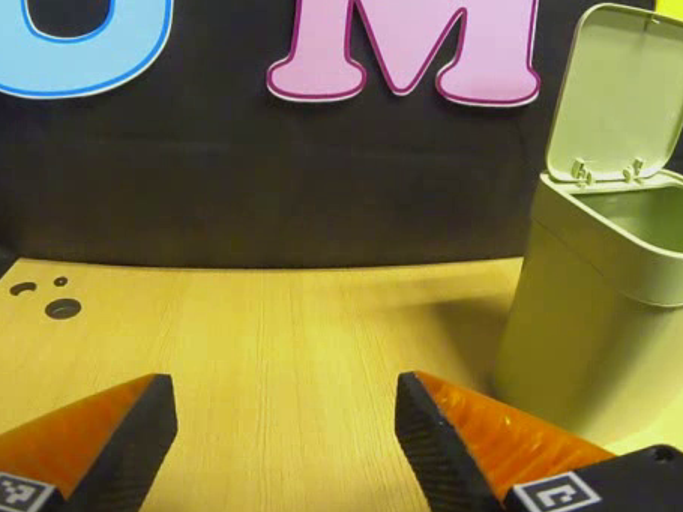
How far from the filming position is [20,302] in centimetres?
58.5

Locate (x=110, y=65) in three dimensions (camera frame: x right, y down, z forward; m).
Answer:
(-0.255, -0.232, 0.446)

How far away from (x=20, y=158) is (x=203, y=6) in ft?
1.095

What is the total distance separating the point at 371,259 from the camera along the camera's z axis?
0.720m

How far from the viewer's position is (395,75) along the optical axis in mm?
516

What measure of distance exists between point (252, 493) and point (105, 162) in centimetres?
46.8

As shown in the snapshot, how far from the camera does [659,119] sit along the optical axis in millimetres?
417

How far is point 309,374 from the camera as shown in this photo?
0.551m

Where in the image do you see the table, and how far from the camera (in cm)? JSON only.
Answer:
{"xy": [279, 397], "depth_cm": 51.5}

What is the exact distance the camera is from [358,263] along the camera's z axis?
729 mm

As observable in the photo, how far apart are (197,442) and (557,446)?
418 mm

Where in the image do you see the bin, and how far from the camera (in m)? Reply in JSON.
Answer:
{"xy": [610, 305], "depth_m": 0.342}

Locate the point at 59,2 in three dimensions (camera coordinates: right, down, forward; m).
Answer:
(-0.303, -0.301, 0.384)

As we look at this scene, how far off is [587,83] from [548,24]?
0.191 meters

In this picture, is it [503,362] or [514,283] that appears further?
[514,283]

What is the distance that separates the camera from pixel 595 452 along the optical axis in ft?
0.322

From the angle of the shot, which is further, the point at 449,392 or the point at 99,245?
the point at 99,245

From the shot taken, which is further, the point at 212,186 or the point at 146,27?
the point at 212,186

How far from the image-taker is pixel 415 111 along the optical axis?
21.91 inches
